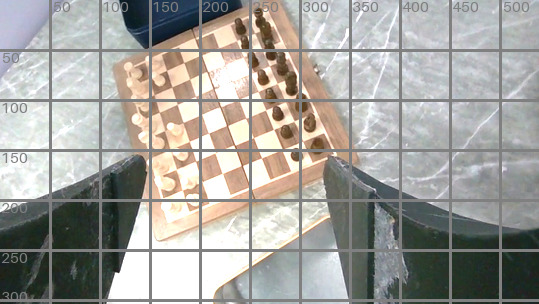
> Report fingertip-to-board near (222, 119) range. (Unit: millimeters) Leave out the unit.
333
